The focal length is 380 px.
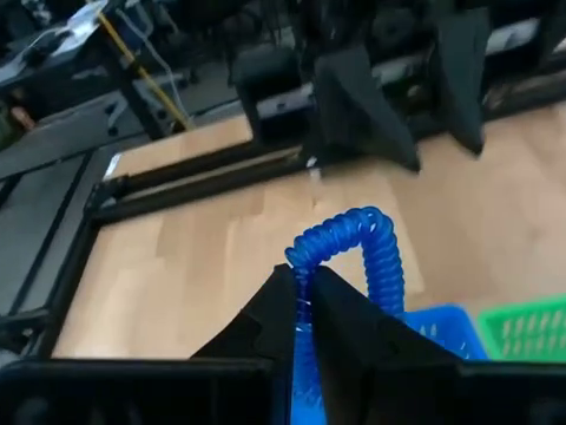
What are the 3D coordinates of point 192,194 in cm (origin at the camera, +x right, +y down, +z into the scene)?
(-11.6, -2.4, 48.6)

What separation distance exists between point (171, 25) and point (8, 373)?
3117mm

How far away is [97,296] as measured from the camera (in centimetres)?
42.9

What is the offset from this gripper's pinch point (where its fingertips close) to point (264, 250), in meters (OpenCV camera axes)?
(-0.025, 0.020, 0.291)

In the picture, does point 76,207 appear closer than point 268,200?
No

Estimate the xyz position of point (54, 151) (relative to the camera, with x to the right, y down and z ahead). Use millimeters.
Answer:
(-1689, -450, 2748)

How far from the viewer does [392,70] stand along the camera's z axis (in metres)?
0.23

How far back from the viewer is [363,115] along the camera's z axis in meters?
0.21

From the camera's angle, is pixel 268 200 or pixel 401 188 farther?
pixel 268 200

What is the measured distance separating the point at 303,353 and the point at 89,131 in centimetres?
313.1

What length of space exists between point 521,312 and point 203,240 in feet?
1.03

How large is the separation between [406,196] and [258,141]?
0.20m

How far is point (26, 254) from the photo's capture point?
78.48 inches

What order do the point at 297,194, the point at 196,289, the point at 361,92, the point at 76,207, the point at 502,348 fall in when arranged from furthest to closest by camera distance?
the point at 76,207 → the point at 297,194 → the point at 196,289 → the point at 502,348 → the point at 361,92

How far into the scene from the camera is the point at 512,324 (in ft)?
0.79

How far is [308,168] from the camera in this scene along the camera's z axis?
0.44 meters

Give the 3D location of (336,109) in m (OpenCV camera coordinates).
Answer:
(0.031, -0.061, 0.227)

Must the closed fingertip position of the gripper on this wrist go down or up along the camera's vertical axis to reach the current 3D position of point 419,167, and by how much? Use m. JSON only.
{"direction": "up", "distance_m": 0.043}

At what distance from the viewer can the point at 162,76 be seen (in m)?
2.37

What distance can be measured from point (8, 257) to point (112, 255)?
2.02 meters

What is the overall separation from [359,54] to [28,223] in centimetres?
252.3

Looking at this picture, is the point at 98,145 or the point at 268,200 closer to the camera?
the point at 268,200

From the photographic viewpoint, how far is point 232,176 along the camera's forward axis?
480 millimetres

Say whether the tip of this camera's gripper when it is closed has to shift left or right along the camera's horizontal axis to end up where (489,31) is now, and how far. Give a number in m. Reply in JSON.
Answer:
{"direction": "right", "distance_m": 0.106}

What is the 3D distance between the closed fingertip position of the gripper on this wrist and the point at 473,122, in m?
0.14

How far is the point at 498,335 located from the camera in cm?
24.7

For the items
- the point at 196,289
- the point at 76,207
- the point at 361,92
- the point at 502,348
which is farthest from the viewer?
the point at 76,207
